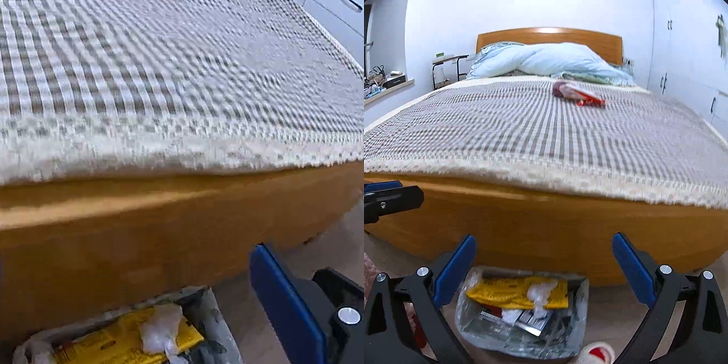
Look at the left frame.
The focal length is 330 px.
| proximity winner pixel (25, 46) vs the yellow wrapper at (118, 350) | pixel (25, 46) |
| pixel (197, 155) / pixel (242, 330) distance (mm) | 547 |
| additional distance pixel (242, 330) beyond pixel (153, 113) (mm) | 427 |
| true distance the yellow wrapper at (118, 350) to pixel (147, 344) (mm) | 34 |
| pixel (25, 46) / pixel (10, 170) distance (mm) | 98 |
| pixel (5, 67) to pixel (153, 113) straight line (mm) | 99 |
| pixel (147, 344) minus pixel (10, 170) depth (mm) | 205 |
